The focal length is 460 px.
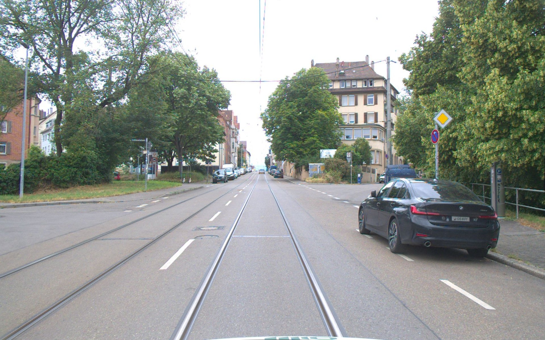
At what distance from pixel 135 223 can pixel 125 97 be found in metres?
23.0

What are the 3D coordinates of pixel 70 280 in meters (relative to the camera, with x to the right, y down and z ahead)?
(-2.90, 1.53, 6.46)

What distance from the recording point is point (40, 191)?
29054 millimetres

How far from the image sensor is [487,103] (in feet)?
43.0

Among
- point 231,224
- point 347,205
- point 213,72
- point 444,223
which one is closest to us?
point 444,223

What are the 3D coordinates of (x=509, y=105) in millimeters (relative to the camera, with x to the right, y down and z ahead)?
(6562, -1653, 12940)

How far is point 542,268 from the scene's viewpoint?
293 inches

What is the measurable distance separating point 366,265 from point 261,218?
23.5ft

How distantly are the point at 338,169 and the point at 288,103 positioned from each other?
16.2 m

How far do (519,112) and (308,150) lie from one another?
56.2 meters

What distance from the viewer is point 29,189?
28.8 meters

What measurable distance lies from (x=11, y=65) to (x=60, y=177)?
705 cm

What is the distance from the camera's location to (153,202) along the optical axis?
72.3ft

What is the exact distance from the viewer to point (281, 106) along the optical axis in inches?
2806

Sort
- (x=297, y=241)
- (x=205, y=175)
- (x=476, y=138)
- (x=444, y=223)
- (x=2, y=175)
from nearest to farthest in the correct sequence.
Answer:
(x=444, y=223) → (x=297, y=241) → (x=476, y=138) → (x=2, y=175) → (x=205, y=175)

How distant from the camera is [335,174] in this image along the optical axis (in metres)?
60.5

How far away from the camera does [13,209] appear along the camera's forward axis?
62.3ft

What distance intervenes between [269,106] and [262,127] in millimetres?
3843

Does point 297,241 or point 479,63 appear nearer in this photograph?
point 297,241

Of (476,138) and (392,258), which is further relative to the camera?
(476,138)

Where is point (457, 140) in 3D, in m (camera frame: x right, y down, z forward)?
(6.92, -0.98, 17.51)

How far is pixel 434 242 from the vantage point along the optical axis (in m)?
8.26
